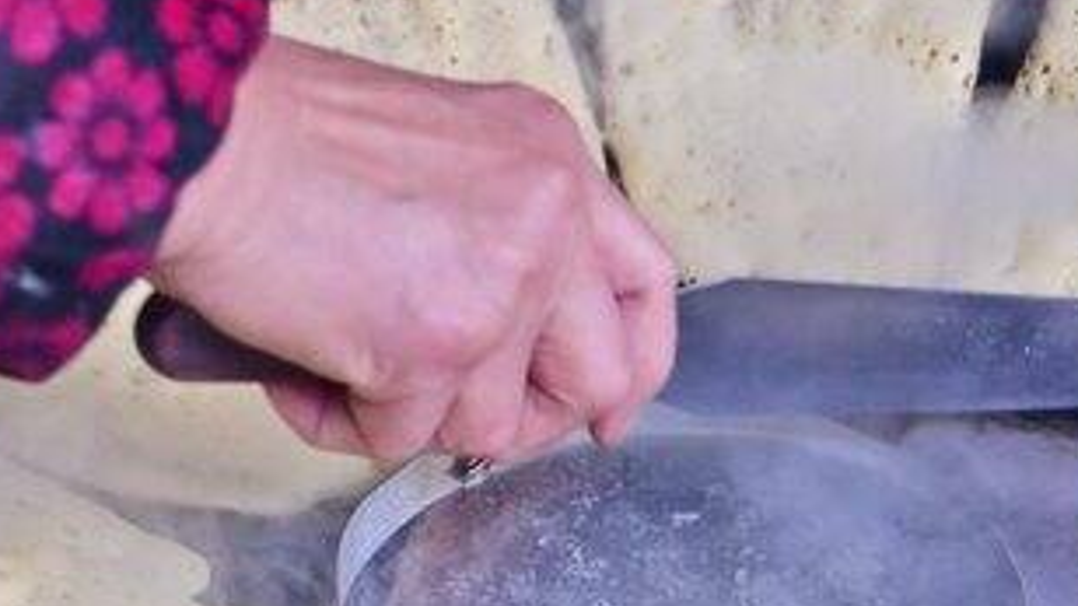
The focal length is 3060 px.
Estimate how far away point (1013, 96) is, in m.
0.867
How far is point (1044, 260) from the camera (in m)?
0.857
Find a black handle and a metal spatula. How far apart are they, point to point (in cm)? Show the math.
Black handle: pixel (208, 348), depth ≈ 61.1 cm
Metal spatula: pixel (852, 352), depth ≈ 74.5 cm
Gap across the image ≈ 13.5 cm
Depth gap = 74.5 - 61.1 = 13.4 cm
Straight-line distance = √(gap across the image² + depth gap²) = √(13.5² + 13.4²) = 19.0 cm
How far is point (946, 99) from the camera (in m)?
0.866
